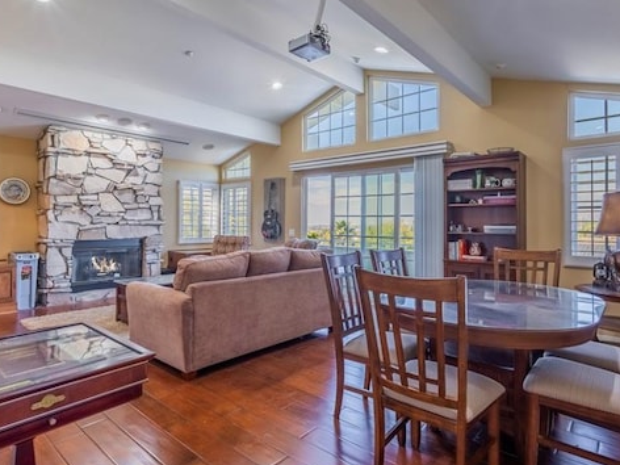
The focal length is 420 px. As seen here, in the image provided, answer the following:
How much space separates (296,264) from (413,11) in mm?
2360

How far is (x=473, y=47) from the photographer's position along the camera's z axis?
3791 mm

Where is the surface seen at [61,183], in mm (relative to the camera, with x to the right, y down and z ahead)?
(-3610, -717, 5890)

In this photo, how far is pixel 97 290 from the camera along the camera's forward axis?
6.35m

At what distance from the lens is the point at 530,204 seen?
4.71 metres

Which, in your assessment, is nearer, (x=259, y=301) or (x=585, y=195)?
(x=259, y=301)

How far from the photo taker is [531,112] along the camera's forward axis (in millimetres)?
4667

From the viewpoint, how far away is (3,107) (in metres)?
4.98

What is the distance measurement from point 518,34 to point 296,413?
3.25 m

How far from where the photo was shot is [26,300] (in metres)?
5.63

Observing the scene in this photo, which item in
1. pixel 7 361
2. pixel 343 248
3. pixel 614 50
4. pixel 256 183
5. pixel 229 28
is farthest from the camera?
pixel 256 183

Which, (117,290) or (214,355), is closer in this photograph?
(214,355)

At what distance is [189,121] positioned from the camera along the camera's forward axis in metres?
6.08

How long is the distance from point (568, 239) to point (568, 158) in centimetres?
86

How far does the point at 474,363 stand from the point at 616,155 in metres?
3.08

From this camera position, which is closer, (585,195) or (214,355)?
(214,355)

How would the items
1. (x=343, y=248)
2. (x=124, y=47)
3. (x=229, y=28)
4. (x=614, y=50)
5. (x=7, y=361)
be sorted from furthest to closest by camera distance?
(x=343, y=248) > (x=124, y=47) > (x=229, y=28) > (x=614, y=50) > (x=7, y=361)

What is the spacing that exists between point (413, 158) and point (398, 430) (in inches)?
166

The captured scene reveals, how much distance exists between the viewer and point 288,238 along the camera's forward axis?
746 centimetres

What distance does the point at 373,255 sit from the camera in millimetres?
3045

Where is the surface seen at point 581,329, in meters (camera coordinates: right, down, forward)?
(1.20, 0.43, 1.90)

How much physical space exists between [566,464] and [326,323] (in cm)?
247

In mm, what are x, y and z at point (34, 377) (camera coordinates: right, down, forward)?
(-920, 484, 1380)
